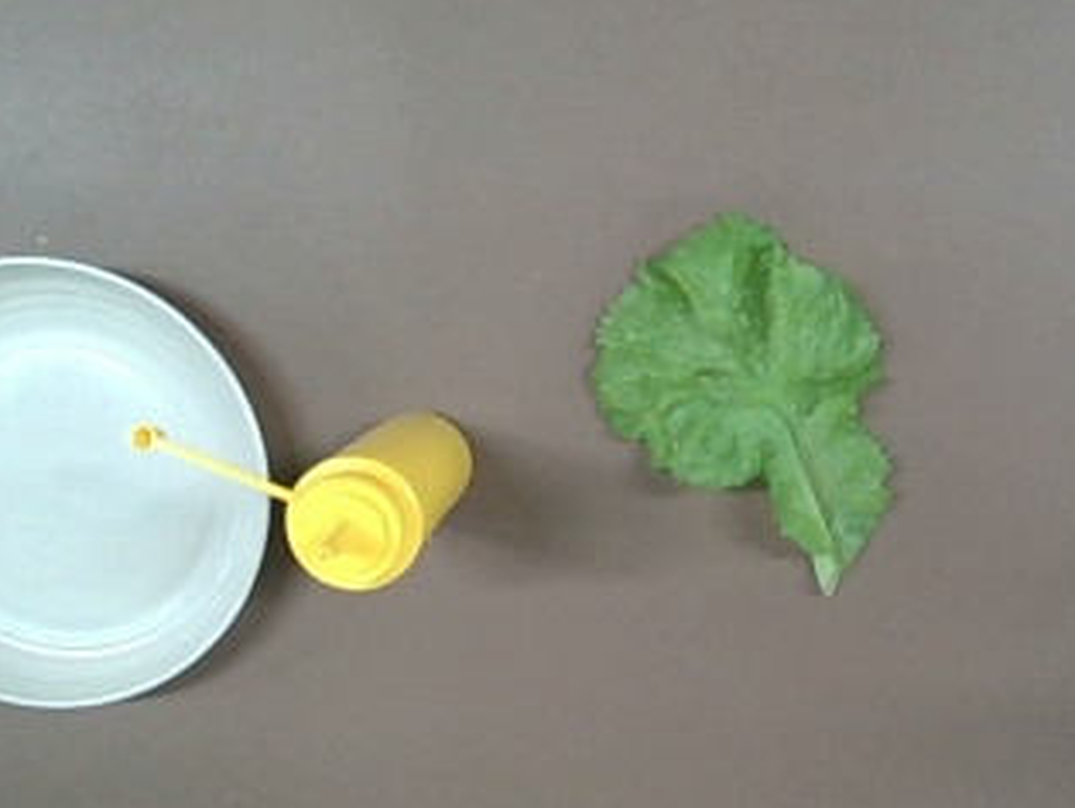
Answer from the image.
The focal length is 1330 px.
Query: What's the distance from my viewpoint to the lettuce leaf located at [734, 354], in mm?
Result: 573 millimetres, roughly.
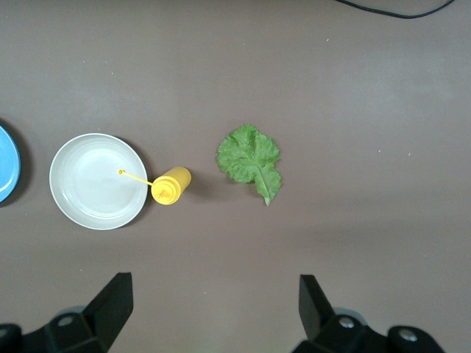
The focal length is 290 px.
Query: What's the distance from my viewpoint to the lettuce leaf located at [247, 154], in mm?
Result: 573 millimetres, roughly.
